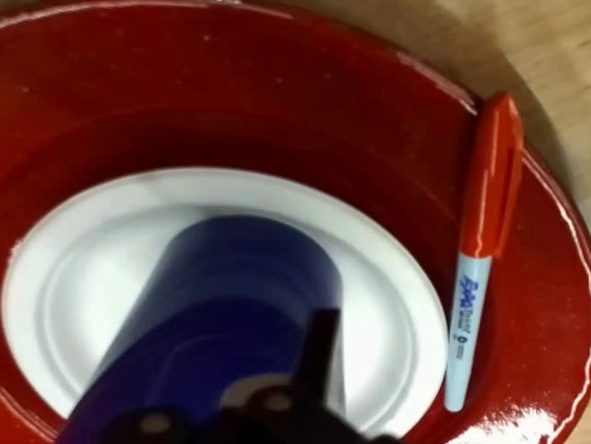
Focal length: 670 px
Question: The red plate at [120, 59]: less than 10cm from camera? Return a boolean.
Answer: False

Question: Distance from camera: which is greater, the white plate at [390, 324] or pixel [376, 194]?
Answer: The white plate at [390, 324]

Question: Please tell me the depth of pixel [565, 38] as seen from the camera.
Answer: 18.1cm

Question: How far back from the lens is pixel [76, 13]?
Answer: 17.3cm

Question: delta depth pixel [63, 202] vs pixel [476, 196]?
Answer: 3.5cm

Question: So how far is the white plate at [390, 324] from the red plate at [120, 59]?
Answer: 12.0cm

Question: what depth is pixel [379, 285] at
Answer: 22.4cm

